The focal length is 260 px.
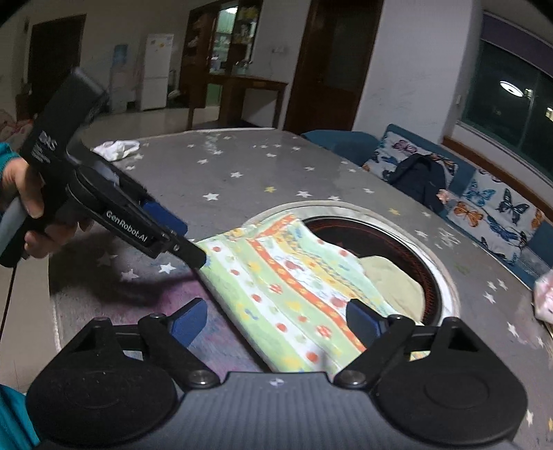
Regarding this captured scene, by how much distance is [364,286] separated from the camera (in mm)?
260

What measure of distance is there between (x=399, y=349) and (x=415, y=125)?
216.9cm

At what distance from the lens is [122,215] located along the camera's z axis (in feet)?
0.490

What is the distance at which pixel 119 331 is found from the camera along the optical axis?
7.6 centimetres

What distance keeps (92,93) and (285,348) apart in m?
0.224

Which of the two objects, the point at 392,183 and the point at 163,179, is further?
the point at 392,183

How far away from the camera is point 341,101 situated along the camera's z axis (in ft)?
7.475

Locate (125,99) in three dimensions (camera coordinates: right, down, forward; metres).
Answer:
(-2.706, -2.502, 3.534)

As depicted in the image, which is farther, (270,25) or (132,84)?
(132,84)

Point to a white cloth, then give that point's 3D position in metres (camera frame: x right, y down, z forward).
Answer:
(116, 149), at (-0.335, -0.188, 0.438)

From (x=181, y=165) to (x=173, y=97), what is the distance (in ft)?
15.359

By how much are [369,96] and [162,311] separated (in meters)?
2.323

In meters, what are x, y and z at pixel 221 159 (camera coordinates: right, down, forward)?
(-0.116, -0.168, 0.514)

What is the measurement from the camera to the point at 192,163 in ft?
1.551

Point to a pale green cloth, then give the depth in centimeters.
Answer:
[394,279], 28.1 centimeters

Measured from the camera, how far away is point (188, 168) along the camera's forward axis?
455 mm

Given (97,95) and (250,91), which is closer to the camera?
(97,95)

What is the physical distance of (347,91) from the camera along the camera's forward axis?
2.192m

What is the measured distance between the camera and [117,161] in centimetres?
43.9
